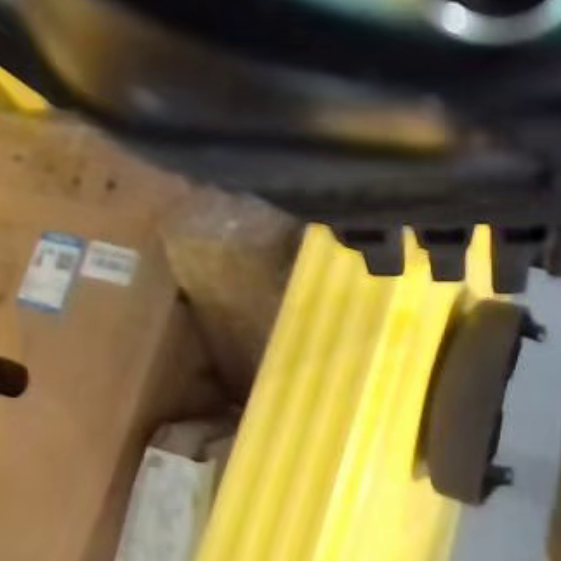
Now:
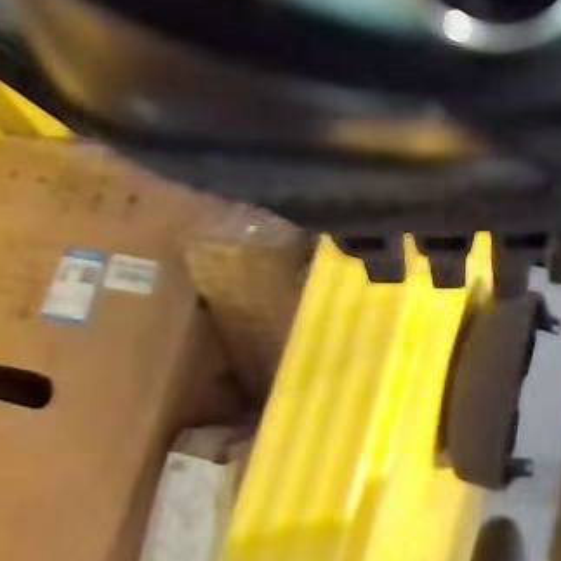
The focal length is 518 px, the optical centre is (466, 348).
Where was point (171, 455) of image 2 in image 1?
[148, 451]
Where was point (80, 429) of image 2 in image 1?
[56, 422]
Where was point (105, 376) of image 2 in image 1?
[81, 367]
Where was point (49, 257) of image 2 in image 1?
[25, 240]
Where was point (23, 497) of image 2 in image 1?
out of view
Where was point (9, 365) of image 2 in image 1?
out of view
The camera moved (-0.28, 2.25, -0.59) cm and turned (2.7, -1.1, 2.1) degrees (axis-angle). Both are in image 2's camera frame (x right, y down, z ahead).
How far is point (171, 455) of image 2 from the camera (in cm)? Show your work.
Same point in image 1: (148, 451)
Lens distortion: small
Corrected for the turn = (148, 451) rotated by (-2.7, 1.1, -2.1) degrees = (163, 487)
Disparity in y = 487 - 455 = 32 px
Pixels from centre = 487 - 348 = 139 px
Depth = (focal length × move down - pixels from centre × move ahead) / disparity = (518 × 2.25 - 139 × (-0.59)) / 32 = (1165.5 - (-82.01)) / 32 = 1247.51 / 32 = 39.0 cm
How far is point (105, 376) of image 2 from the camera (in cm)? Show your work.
Same point in image 1: (81, 367)
Lens distortion: small
Corrected for the turn = (81, 367) rotated by (-2.7, 1.1, -2.1) degrees = (96, 405)
Disparity in y = 405 - 376 = 29 px
Pixels from centre = 405 - 348 = 57 px
Depth = (focal length × move down - pixels from centre × move ahead) / disparity = (518 × 2.25 - 57 × (-0.59)) / 29 = (1165.5 - (-33.63)) / 29 = 1199.13 / 29 = 41.3 cm
